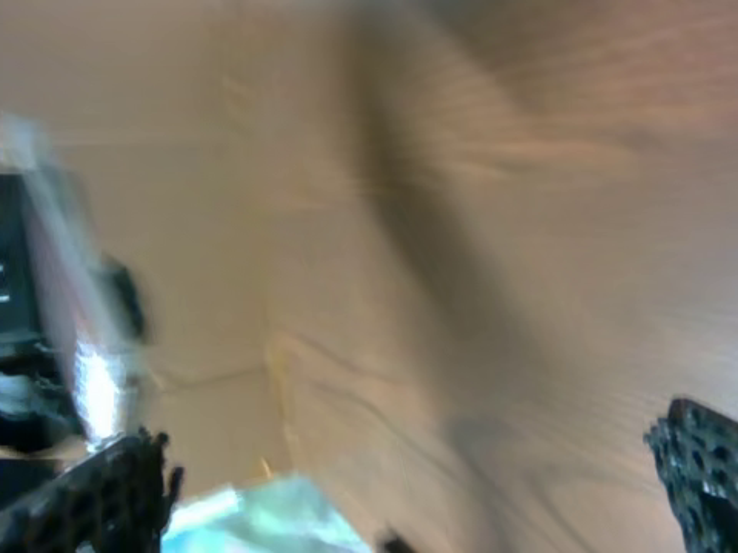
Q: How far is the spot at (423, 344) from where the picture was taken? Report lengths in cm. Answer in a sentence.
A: The distance between the lens and the spot at (423, 344) is 44.1 cm.
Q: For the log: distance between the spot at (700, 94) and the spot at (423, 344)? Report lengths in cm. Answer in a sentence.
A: A straight line from the spot at (700, 94) to the spot at (423, 344) would be 28.9 cm long.
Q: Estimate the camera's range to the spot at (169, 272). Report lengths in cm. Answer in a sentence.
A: Looking through the camera, the spot at (169, 272) is about 80.5 cm away.
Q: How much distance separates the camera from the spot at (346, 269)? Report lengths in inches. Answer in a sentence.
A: The range from the camera to the spot at (346, 269) is 22.0 in.
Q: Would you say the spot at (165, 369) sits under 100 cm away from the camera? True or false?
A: true
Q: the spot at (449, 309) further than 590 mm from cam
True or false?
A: false
